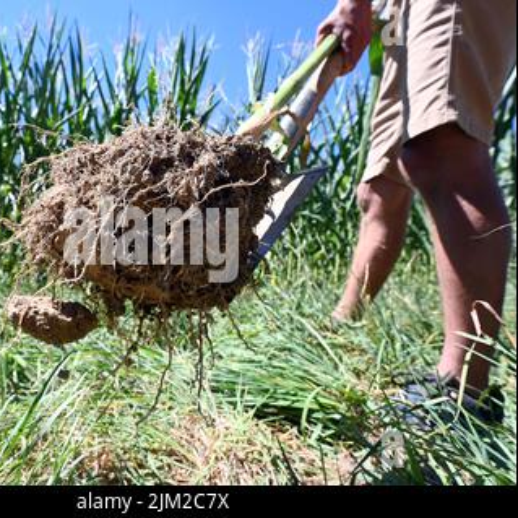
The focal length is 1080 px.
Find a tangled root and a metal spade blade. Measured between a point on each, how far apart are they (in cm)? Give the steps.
Tangled root: at (150, 190), depth: about 112.9 cm
Metal spade blade: at (283, 210), depth: about 125.6 cm
Offset across the image: about 15.5 cm
Depth offset = 125.6 - 112.9 = 12.7 cm
Distance = sqrt(offset across the image^2 + depth offset^2) = sqrt(15.5^2 + 12.7^2) = 20.0 cm
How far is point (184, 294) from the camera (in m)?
1.154
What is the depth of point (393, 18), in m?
1.588
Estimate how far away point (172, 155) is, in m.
1.139
